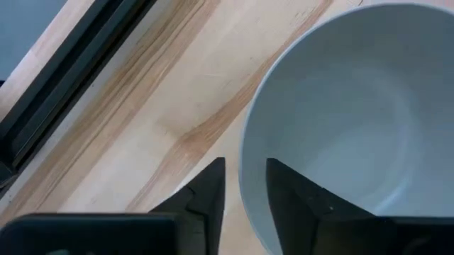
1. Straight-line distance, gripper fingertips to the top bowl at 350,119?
10.5 centimeters.
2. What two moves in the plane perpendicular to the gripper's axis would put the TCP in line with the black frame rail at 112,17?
Left by 8.7 centimeters, up by 7.4 centimeters.
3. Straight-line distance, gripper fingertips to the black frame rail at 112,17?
13.3 centimeters.
